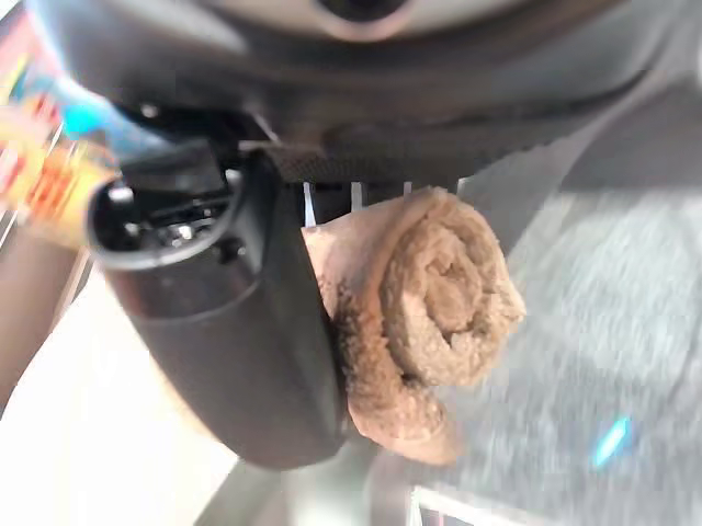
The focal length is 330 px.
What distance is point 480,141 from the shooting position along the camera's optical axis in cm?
6.1

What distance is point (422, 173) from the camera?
7.4 centimetres

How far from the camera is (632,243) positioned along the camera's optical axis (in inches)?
16.48

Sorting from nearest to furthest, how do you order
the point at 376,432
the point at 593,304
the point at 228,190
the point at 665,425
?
the point at 228,190 → the point at 376,432 → the point at 665,425 → the point at 593,304

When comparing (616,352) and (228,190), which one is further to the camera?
(616,352)

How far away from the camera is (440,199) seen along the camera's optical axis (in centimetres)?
7.7

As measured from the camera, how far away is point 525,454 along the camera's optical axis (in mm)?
416

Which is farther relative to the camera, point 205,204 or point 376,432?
point 376,432

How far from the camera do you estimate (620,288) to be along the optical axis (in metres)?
0.414

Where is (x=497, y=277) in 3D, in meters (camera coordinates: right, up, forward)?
(0.036, -0.001, 0.080)

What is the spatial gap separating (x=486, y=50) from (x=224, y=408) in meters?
0.083

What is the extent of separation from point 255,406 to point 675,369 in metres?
0.475

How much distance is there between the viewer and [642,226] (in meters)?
0.415

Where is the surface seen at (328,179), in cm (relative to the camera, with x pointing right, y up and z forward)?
(-0.5, 2.2, 7.7)

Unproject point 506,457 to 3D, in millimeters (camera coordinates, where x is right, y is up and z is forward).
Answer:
(203, -239, 429)

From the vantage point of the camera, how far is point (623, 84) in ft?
0.173

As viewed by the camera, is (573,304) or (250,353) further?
(573,304)

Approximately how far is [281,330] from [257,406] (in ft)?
0.071

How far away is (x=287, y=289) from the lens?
68 mm

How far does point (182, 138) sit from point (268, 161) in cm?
1.5

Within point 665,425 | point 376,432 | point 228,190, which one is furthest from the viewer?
point 665,425

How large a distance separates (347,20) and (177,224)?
0.043 m
